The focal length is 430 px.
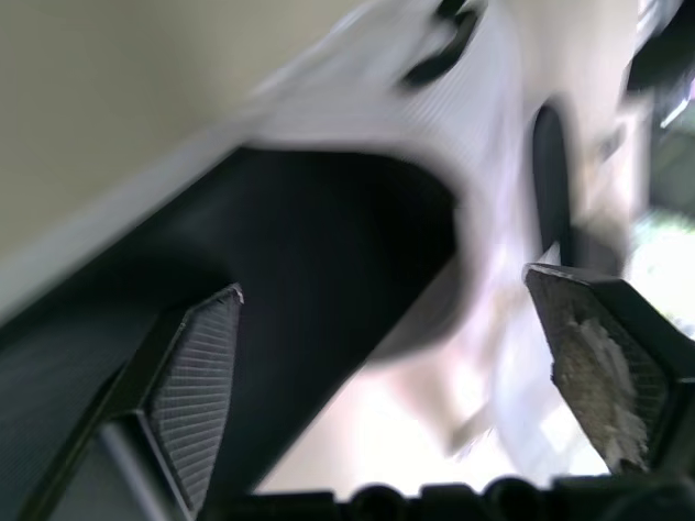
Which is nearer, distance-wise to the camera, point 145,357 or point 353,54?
point 145,357

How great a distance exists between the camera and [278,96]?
0.123m

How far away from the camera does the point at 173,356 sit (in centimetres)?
6.9

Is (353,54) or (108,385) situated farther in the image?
(353,54)

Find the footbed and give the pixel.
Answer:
(327, 251)

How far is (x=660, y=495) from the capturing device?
4.8 centimetres

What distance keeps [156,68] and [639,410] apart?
11.7cm

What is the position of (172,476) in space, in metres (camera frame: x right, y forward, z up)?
(-0.027, 0.065, -0.033)

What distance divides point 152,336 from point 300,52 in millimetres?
92

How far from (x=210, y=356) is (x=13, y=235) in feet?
0.161

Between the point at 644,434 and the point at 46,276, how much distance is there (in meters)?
0.117

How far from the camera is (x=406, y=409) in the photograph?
0.245 meters

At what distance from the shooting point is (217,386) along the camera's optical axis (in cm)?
8.6

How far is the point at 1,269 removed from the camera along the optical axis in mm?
89

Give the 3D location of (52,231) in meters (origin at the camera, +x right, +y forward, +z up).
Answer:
(-0.064, 0.093, 0.006)

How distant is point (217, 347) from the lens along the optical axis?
0.088 metres

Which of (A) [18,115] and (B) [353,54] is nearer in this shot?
(A) [18,115]

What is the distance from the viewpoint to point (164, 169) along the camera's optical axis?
105 millimetres
